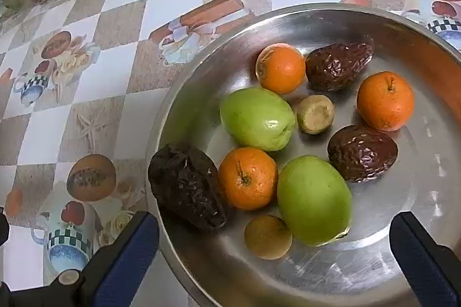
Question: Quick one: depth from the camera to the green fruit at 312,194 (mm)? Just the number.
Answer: 150

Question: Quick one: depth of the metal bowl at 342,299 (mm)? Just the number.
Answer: 153

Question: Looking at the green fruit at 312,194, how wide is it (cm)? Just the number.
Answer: 3.8

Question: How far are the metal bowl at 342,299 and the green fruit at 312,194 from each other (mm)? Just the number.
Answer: 70

